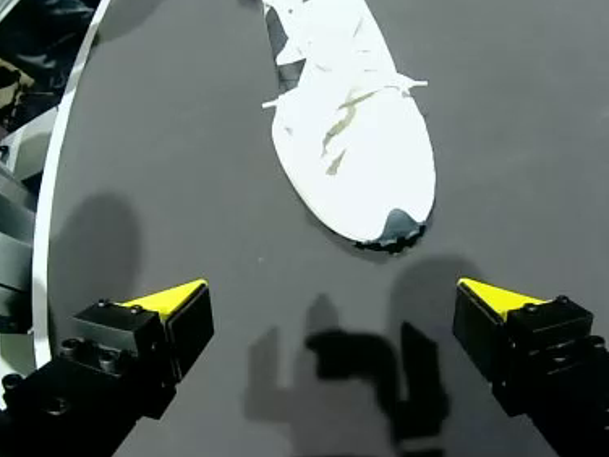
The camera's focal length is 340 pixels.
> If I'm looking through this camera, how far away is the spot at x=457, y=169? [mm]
Its depth is about 247mm.
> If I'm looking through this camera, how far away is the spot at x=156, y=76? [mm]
Its depth is about 351mm.
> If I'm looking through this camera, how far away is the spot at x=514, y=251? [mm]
Its depth is about 219mm.
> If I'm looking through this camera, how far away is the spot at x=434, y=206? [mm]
Its depth is about 243mm.
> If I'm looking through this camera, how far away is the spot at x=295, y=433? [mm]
Its depth is about 216mm.
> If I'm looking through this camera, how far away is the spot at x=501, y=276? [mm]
Its depth is about 217mm.
